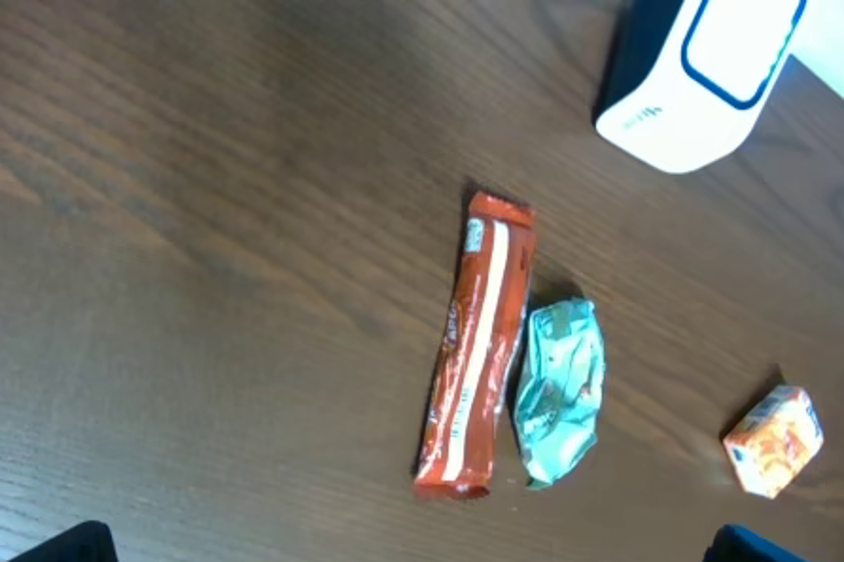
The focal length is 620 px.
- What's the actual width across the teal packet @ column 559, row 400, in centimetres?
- Approx. 4.8 cm
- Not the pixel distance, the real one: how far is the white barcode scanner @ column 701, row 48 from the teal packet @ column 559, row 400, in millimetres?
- Approx. 220 mm
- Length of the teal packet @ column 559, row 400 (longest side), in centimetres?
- Approx. 11.2 cm
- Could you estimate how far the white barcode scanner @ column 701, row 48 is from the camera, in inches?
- Approx. 13.9 in
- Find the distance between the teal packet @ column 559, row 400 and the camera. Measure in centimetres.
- Approx. 36.1 cm
